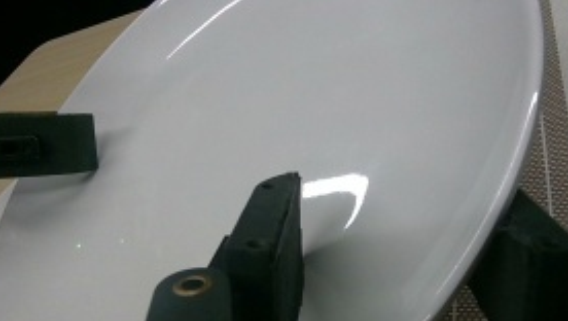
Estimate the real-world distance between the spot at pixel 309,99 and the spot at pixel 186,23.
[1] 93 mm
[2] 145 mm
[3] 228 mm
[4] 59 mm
[1] 93 mm

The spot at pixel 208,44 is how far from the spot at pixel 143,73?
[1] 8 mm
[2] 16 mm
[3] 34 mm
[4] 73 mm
[3] 34 mm

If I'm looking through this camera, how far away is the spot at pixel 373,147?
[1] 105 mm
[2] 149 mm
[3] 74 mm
[1] 105 mm

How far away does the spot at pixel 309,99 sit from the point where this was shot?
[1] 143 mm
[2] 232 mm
[1] 143 mm

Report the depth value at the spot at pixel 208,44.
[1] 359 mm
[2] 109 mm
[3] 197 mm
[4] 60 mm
[3] 197 mm

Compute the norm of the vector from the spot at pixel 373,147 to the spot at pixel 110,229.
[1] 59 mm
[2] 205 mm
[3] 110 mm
[3] 110 mm

